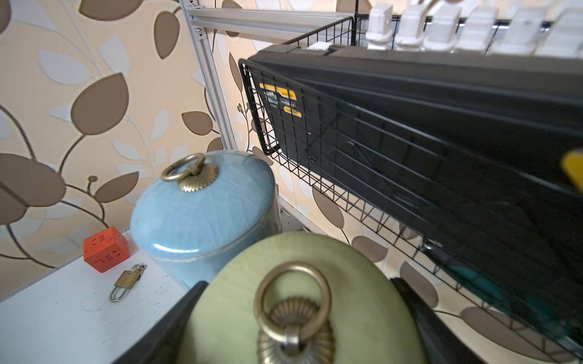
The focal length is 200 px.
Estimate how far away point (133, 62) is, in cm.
48.2
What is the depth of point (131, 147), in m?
0.55
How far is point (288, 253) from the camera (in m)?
0.08
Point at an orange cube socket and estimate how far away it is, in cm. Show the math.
Position in the image: (106, 251)
Endpoints: (97, 233), (113, 266)
Apparent span = √((113 − 97)² + (266 − 233)²) = 37 px
True span ≈ 8.1 cm
Distance from the camera = focal length × true span / apparent span = 200 × 8.1 / 37 = 43.8 cm
